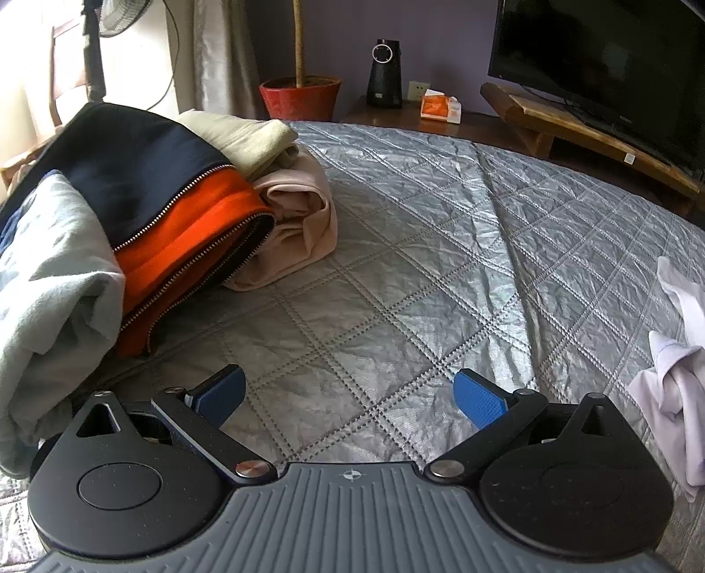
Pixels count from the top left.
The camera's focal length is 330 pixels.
### depth check: the point at [192, 178] beyond the point at [215, 412]?
Yep.

### Checking: how far is the point at [369, 210] from my camera right now?
299 millimeters.

### I'm trying to tell which is farther from the camera, the point at [202, 249] or the point at [368, 135].
The point at [368, 135].

### Estimate the distance between the camera and the point at [224, 324].
204 millimeters.

